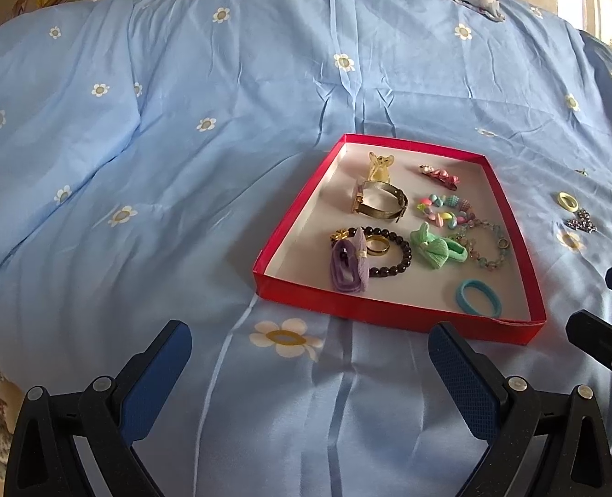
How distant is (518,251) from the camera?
202 mm

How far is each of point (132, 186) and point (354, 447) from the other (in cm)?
48.7

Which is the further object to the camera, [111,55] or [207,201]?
[111,55]

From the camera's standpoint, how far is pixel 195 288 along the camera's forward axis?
0.695ft

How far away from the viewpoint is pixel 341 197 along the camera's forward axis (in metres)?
0.31

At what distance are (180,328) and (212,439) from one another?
74mm

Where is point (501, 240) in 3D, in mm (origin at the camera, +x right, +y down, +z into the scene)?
(192, -7, 230)

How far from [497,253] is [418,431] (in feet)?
0.60

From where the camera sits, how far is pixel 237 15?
0.49 m

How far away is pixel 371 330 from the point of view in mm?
185

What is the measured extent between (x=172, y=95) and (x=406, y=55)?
1.883 ft

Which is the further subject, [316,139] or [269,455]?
[316,139]

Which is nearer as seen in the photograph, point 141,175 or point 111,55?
point 141,175

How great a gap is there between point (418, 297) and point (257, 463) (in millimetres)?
157

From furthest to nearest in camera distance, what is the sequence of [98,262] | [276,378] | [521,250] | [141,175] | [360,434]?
[141,175]
[98,262]
[521,250]
[276,378]
[360,434]

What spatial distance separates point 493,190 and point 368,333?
248mm

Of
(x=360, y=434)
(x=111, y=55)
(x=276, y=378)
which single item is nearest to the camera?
(x=360, y=434)

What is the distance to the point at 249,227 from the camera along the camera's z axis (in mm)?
264

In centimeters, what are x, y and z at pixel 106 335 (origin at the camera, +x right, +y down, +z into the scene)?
(-18.1, 8.0, 20.3)

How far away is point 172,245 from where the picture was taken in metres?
0.28

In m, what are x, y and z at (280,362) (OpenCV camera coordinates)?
(-0.015, 0.067, 0.158)

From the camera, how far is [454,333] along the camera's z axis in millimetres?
92

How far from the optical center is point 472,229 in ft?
0.83
